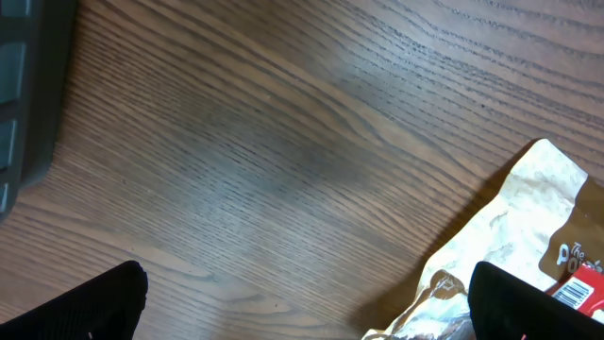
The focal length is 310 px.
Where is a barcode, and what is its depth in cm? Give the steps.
Position in the image: (573, 293)
Opposite edges: (564, 284), (583, 302)
Apparent size = sqrt((583 - 564)^2 + (302 - 284)^2) = 26 px
Actual size: about 1.6 cm
Depth = focal length * actual size / apparent size = 310 * 1.6 / 26 = 19.1 cm
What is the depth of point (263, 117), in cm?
18.3
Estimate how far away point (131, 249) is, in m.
0.23
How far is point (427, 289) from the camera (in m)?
0.21
